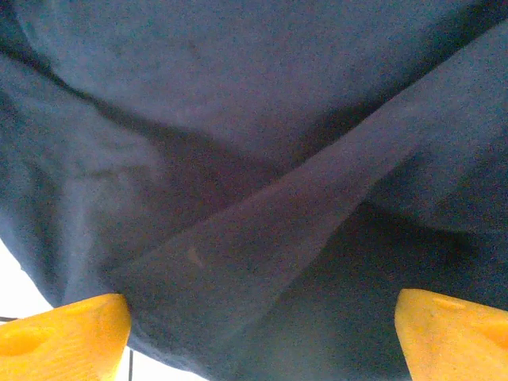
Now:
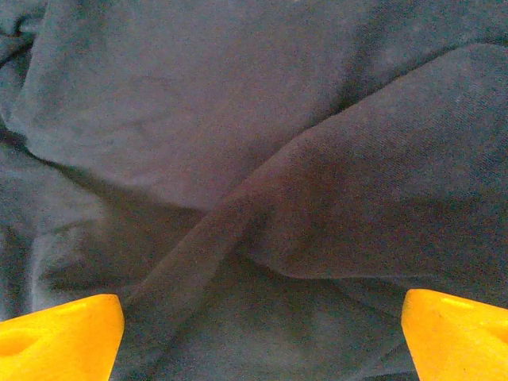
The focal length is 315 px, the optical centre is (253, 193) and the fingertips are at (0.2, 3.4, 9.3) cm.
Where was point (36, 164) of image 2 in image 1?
[66, 96]
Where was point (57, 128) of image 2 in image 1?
[92, 47]
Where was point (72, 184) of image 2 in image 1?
[111, 123]
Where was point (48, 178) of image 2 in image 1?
[82, 114]
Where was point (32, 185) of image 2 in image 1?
[61, 120]
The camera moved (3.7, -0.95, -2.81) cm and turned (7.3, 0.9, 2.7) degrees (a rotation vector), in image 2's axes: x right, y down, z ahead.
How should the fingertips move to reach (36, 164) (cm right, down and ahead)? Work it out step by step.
In image 1: (66, 96)
Lens distortion: small
With the camera's turn undone = (66, 96) rotated by (-7.3, -0.9, -2.7) degrees = (61, 147)
Shift in x = 61 − 36 = 25 px
Pixels from centre = 61 − 253 = -192 px
Depth = (focal length × move right − pixels from centre × move ahead) ÷ shift = (315 × 3.7 − (-192) × (-2.81)) ÷ 25 = (1165.5 − 539.52) ÷ 25 = 625.98 ÷ 25 = 25.0 cm
Right of the camera ≈ -17.6 cm
Down from the camera ≈ -2.4 cm
Offset = (right, down, depth) − fingertips = (-17.6, -2.4, 25.0) − (0.2, 3.4, 9.3) = (-17.8, -5.8, 15.7) cm
Would the fingertips close on that exact spot? no
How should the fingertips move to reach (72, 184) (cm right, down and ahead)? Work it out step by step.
In image 1: (111, 123)
Lens distortion: small
With the camera's turn undone = (111, 123) rotated by (-7.3, -0.9, -2.7) degrees = (106, 171)
Shift in x = 106 − 72 = 34 px
Pixels from centre = 106 − 253 = -147 px
Depth = (focal length × move right − pixels from centre × move ahead) ÷ shift = (315 × 3.7 − (-147) × (-2.81)) ÷ 34 = (1165.5 − 413.07) ÷ 34 = 752.43 ÷ 34 = 22.1 cm
Right of the camera ≈ -12.9 cm
Down from the camera ≈ -0.7 cm
Offset = (right, down, depth) − fingertips = (-12.9, -0.7, 22.1) − (0.2, 3.4, 9.3) = (-13.1, -4.1, 12.8) cm
Would the fingertips close on that exact spot? no
